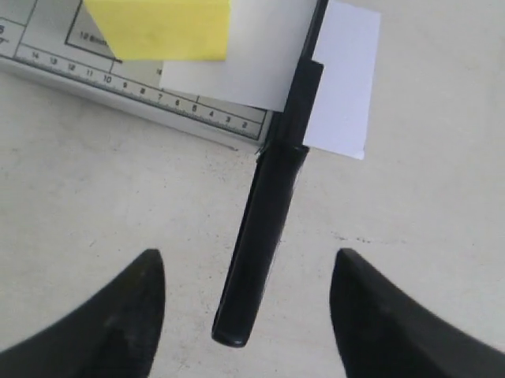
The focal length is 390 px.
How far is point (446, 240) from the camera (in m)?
0.269
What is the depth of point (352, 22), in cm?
22.8
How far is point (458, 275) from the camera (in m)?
0.267
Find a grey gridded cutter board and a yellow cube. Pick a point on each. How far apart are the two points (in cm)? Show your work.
Grey gridded cutter board: pixel (53, 45), depth ≈ 21.7 cm
Yellow cube: pixel (140, 29), depth ≈ 18.6 cm
Difference across the image ≈ 5.7 cm
Depth difference = 21.7 - 18.6 = 3.1 cm
Total distance = √(difference across the image² + depth difference²) = √(5.7² + 3.1²) = 6.5 cm
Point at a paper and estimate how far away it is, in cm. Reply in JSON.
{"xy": [269, 29], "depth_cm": 23.0}
